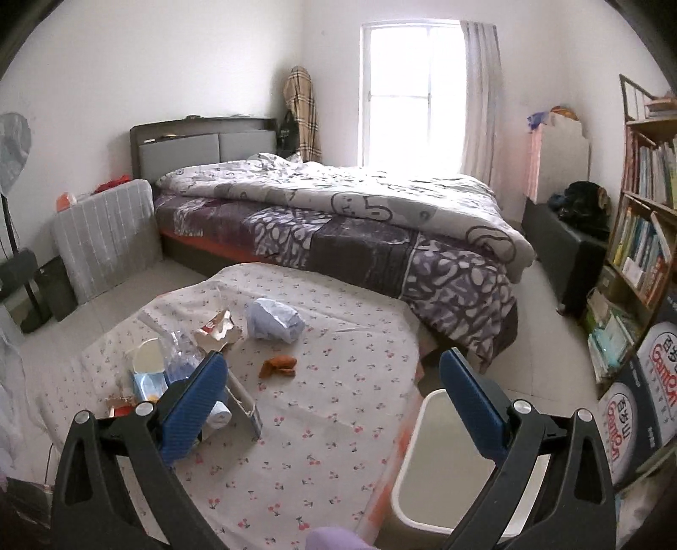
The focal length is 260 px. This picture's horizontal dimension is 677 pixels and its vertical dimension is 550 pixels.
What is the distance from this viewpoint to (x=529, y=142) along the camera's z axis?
5.062 ft

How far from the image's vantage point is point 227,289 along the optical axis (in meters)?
0.586

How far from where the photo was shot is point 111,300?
98.1cm

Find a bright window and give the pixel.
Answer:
[413, 91]

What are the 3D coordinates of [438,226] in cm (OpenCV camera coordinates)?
(28.1, -14.6, 65.1)

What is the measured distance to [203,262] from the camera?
3.724ft

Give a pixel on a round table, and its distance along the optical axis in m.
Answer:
(339, 402), 0.345 m

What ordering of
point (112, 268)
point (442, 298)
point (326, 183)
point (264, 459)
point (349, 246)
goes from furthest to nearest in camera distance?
point (112, 268), point (326, 183), point (349, 246), point (442, 298), point (264, 459)

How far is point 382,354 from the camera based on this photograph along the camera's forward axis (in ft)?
1.393

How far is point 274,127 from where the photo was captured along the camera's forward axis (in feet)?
7.526

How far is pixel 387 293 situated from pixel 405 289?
0.158 ft

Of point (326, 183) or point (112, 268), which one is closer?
point (326, 183)

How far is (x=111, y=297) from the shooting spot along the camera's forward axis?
39.76 inches

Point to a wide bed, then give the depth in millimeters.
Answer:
[339, 220], 773 millimeters

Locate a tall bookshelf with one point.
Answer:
(648,203)

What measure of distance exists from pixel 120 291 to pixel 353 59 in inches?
116.66

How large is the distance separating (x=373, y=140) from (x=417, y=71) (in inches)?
37.13

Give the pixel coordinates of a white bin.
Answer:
(440, 466)

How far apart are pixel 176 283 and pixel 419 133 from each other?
2.465m

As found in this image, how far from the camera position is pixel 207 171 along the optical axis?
1.578 meters

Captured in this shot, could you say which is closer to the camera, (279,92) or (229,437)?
(229,437)

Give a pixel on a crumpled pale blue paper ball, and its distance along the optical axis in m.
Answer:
[275, 323], 0.414 m

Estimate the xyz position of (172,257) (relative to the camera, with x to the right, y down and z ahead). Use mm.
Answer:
(-959, -138, 1347)
